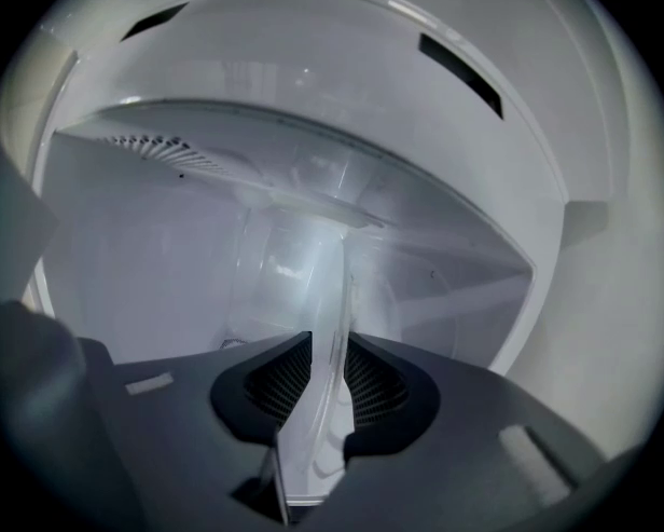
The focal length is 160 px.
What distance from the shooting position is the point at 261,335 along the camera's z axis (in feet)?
1.029

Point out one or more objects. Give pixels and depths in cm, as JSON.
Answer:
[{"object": "plate", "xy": [305, 267], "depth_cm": 30.9}]

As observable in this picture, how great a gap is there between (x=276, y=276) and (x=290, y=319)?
10.0cm

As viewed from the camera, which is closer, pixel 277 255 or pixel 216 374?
pixel 216 374

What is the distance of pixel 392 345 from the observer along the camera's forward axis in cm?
8.2

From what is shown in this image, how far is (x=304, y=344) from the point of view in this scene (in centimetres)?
9.7

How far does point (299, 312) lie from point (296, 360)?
247mm

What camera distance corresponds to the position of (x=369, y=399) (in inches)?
2.83

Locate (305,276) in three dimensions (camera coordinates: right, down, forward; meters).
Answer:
(-0.052, 0.021, 0.315)

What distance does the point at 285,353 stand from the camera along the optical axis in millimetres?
77

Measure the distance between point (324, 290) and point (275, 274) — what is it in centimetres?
10.0

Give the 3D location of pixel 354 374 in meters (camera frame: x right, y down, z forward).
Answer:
(0.014, 0.067, 0.090)

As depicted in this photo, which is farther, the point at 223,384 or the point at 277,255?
the point at 277,255

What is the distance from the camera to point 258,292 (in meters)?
0.300

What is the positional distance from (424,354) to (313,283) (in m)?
0.261

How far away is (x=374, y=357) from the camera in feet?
0.240

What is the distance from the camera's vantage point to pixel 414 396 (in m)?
0.045
